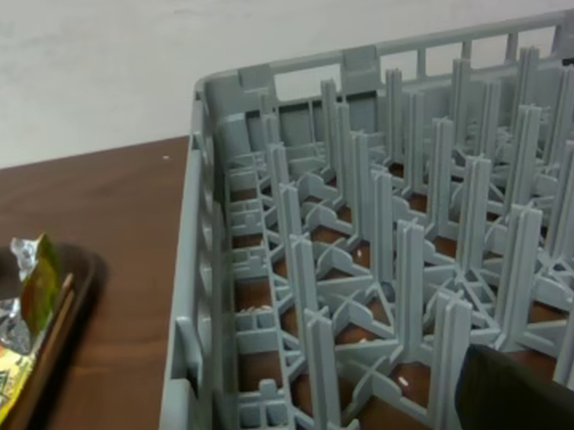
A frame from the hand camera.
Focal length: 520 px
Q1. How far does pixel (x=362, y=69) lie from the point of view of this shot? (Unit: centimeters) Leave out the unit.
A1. 47.7

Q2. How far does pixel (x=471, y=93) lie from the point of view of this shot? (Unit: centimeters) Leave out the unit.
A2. 44.5

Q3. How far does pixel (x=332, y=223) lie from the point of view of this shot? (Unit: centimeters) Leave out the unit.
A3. 41.5

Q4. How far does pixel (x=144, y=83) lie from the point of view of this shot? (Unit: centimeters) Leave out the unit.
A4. 56.2

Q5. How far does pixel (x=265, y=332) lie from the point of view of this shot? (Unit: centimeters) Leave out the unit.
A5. 30.8

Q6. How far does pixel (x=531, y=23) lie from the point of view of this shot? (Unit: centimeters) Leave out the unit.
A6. 48.2

